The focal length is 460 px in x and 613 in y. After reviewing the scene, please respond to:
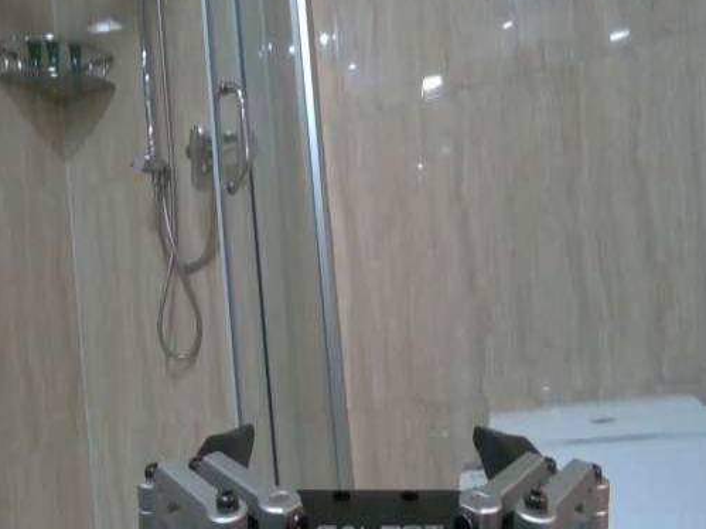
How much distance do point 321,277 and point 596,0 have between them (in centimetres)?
79.3

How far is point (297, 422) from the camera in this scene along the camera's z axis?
119.7 cm

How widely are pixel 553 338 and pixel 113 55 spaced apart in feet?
4.46

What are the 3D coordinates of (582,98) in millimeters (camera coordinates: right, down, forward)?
(518, -281, 1057)

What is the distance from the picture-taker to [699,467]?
2.252 feet

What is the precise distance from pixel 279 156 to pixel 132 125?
47.7 centimetres

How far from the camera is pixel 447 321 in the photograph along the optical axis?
112.3 centimetres

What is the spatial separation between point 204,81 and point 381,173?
1.762ft

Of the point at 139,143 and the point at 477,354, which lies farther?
the point at 139,143

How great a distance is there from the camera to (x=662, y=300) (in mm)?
997

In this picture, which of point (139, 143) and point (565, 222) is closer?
point (565, 222)

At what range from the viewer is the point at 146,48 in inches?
53.06

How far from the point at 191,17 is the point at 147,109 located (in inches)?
9.25

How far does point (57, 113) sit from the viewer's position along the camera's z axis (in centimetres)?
138.8

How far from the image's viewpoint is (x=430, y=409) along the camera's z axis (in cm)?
112.3

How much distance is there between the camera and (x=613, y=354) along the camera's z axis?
102.2cm

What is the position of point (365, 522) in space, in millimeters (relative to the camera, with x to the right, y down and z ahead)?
(4, 56, 131)

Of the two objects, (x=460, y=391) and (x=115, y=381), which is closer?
(x=460, y=391)

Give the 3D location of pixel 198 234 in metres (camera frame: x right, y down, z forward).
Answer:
(-0.434, -0.064, 1.290)

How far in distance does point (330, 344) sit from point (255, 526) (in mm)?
1068

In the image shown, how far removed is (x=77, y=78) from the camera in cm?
133.1
